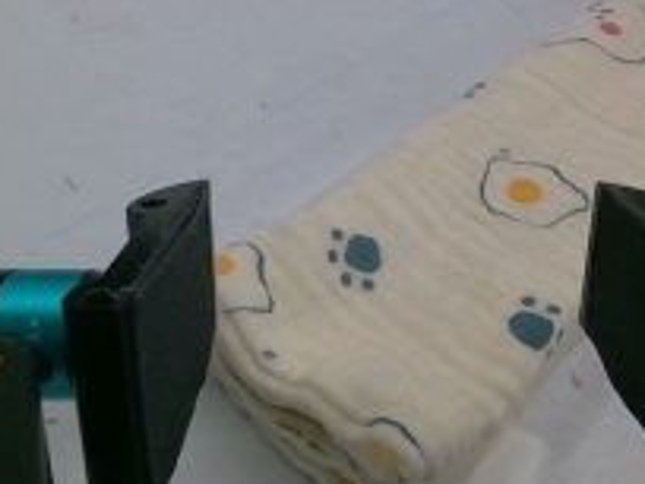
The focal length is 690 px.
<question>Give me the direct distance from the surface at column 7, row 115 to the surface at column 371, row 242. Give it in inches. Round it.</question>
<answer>~4 inches</answer>
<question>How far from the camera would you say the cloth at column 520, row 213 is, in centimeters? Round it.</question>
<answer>~18 centimeters</answer>
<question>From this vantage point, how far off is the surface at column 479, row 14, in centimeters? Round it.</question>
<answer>~28 centimeters</answer>
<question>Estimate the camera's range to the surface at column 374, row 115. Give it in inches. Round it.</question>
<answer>~9 inches</answer>
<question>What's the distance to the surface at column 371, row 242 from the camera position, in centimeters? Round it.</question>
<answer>~17 centimeters</answer>
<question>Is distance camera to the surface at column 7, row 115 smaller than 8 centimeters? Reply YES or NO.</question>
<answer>NO</answer>
